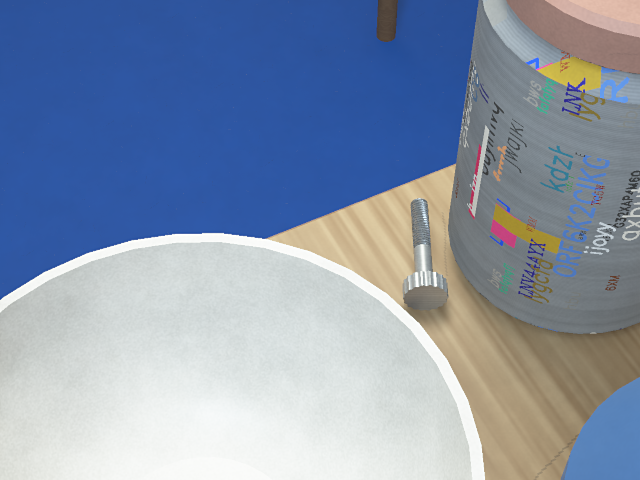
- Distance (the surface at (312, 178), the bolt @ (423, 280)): 1112 mm
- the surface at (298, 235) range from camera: 380 mm
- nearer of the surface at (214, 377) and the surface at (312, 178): the surface at (214, 377)
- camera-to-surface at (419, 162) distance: 1474 mm
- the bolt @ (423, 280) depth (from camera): 351 mm
